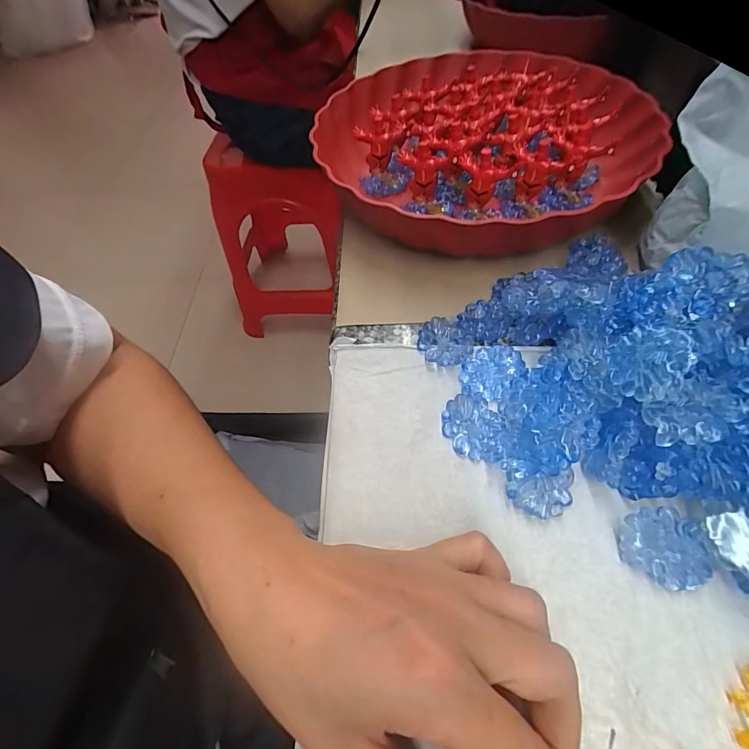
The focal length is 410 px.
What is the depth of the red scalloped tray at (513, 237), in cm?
32.2
